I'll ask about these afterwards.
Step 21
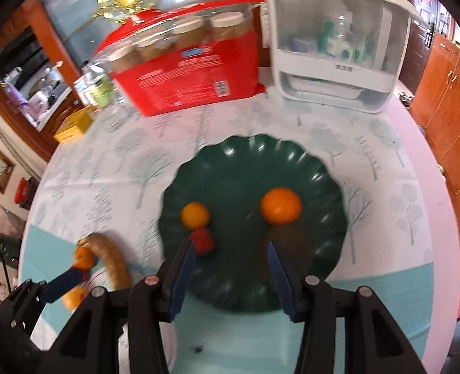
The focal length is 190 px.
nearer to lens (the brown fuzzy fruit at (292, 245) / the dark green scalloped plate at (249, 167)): brown fuzzy fruit
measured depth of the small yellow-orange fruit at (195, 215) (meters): 0.228
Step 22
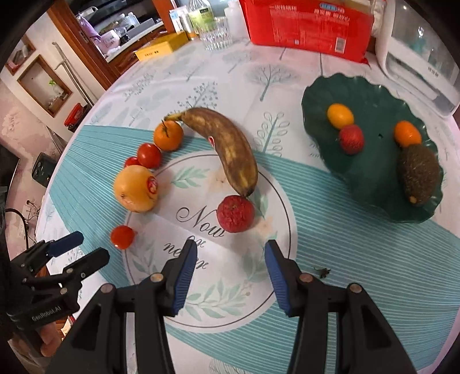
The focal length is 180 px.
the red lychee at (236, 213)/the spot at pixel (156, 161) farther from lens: spot at pixel (156, 161)
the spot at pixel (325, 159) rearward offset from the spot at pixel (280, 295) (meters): 0.072
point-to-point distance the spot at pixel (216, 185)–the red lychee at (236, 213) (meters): 0.054
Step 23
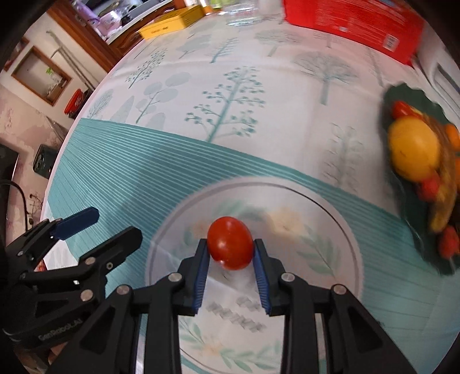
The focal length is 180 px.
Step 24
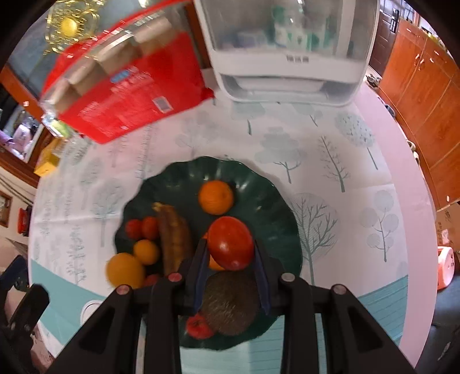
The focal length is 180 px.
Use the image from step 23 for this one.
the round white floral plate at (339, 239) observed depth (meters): 0.122
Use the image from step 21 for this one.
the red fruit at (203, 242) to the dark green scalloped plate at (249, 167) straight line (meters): 0.126
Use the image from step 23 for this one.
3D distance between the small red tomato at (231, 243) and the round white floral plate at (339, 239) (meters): 0.091
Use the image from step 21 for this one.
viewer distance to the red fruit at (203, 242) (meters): 0.207
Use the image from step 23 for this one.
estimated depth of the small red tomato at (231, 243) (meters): 0.102
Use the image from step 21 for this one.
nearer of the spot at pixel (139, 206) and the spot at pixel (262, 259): spot at pixel (262, 259)
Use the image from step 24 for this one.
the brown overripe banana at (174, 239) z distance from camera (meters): 0.176
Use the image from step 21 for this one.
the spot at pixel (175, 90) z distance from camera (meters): 0.335
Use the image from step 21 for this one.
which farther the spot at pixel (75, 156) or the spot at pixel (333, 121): spot at pixel (75, 156)
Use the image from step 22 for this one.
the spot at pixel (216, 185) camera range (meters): 0.190
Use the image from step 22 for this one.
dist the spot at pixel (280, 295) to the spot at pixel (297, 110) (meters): 0.224
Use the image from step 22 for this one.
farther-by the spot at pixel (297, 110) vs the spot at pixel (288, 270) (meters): 0.124
